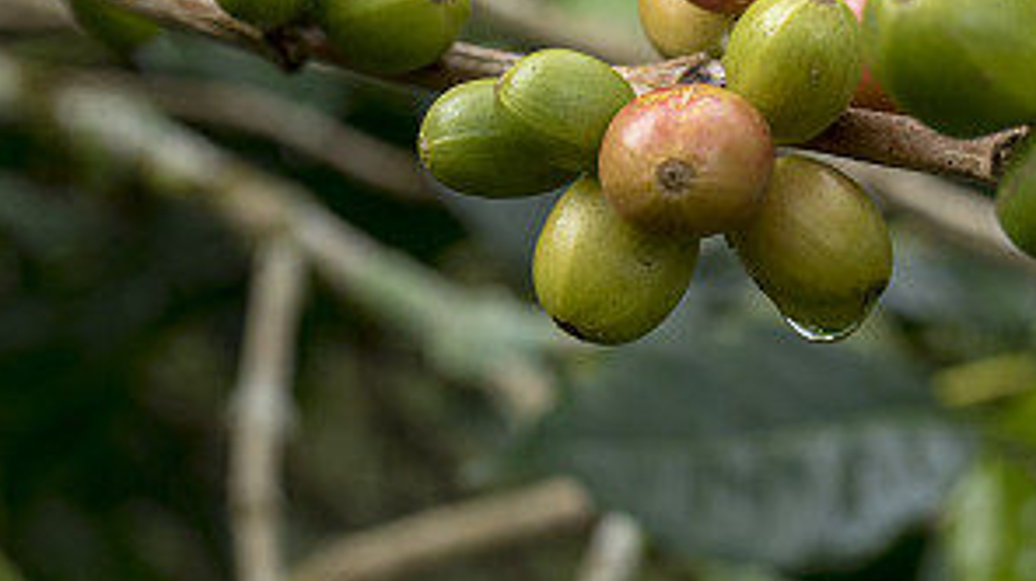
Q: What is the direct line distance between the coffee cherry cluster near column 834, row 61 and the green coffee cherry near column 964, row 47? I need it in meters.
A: About 0.010 meters, straight-line.
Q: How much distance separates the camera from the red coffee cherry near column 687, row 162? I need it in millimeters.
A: I'd estimate 156 millimeters.
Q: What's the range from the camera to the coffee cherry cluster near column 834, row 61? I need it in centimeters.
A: The camera is 16.1 centimeters from the coffee cherry cluster near column 834, row 61.
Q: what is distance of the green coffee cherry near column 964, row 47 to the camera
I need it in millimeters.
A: It's 158 millimeters away.
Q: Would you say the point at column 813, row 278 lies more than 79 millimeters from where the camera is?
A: yes
